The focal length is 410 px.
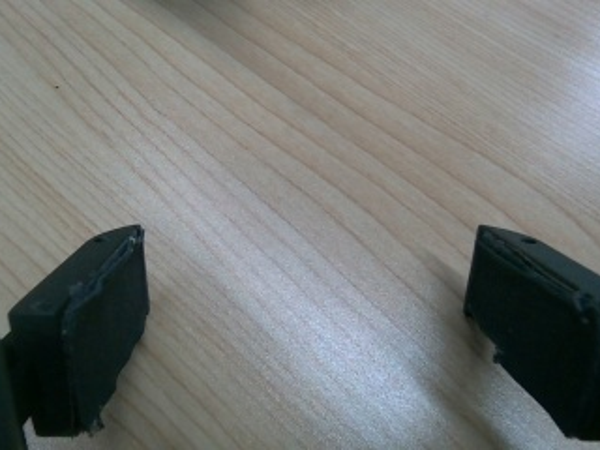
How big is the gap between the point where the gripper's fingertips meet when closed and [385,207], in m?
0.027

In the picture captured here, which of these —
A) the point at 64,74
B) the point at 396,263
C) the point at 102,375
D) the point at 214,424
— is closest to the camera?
the point at 102,375

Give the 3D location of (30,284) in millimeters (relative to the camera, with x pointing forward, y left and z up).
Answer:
(102, 71, -16)

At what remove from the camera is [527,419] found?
94mm

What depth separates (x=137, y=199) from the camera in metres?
0.115

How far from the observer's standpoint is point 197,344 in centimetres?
9.7

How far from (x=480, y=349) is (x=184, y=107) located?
111mm

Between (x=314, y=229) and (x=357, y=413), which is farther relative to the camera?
(x=314, y=229)

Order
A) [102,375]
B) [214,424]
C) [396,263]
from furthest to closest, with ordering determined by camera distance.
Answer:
[396,263]
[214,424]
[102,375]

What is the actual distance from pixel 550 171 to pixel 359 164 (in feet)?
0.189

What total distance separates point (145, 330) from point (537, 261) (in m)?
0.086

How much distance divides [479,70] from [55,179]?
145 mm

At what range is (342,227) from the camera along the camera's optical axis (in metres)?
0.114

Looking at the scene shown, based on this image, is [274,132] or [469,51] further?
[469,51]

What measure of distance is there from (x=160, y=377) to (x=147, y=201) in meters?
0.049

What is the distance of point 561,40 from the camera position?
0.517ft

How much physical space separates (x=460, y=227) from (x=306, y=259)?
0.145 feet

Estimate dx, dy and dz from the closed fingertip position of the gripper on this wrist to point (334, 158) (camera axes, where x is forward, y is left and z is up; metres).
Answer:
(0.013, -0.010, 0.027)

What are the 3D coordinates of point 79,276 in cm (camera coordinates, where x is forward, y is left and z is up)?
(6.6, 3.7, -0.9)

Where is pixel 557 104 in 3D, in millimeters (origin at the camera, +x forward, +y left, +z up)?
(141, -86, 40)

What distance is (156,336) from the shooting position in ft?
0.319

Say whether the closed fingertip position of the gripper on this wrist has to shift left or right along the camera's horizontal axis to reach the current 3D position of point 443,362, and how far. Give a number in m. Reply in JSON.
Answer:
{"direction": "right", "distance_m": 0.033}

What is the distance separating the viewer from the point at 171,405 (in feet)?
0.296

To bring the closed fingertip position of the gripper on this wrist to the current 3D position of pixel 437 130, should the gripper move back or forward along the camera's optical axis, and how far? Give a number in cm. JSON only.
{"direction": "forward", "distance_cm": 2.1}

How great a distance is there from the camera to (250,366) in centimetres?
9.5

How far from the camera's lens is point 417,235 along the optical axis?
115 millimetres
